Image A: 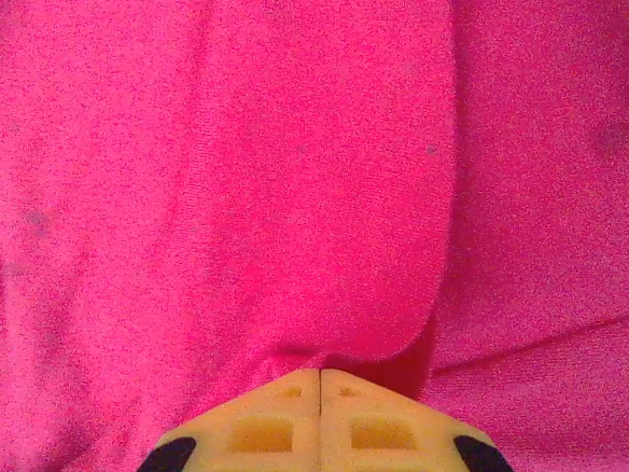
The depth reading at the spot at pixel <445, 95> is nine centimetres.
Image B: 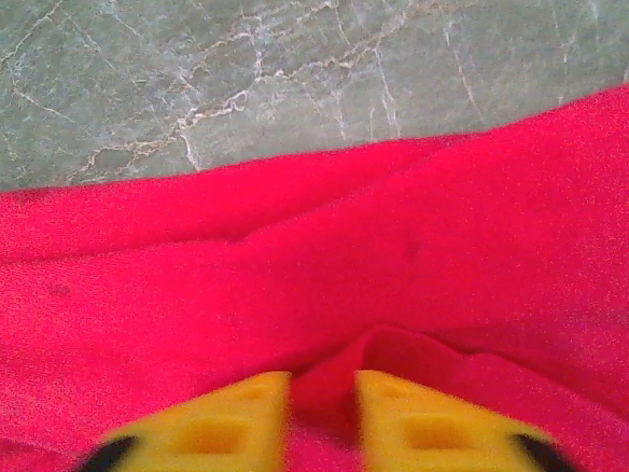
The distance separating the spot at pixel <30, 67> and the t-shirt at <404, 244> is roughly fifteen centimetres.
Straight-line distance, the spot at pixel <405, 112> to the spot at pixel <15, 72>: fifteen centimetres.
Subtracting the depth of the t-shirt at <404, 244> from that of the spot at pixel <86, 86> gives three centimetres.
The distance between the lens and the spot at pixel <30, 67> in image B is sixteen centimetres.
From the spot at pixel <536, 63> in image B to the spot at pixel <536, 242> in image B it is five centimetres.
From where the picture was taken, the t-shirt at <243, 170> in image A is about eleven centimetres away.
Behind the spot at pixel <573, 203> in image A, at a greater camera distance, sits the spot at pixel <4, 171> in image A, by five centimetres.
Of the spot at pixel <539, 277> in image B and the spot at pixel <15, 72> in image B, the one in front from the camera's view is the spot at pixel <539, 277> in image B.
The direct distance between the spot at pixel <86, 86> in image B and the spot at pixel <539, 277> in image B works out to sixteen centimetres.
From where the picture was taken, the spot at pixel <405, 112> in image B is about thirteen centimetres away.
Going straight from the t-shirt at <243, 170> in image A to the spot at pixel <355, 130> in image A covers three centimetres.
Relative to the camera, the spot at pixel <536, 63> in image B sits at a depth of twelve centimetres.
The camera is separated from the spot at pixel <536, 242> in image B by eleven centimetres.
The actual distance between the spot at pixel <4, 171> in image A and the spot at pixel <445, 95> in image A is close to fifteen centimetres.
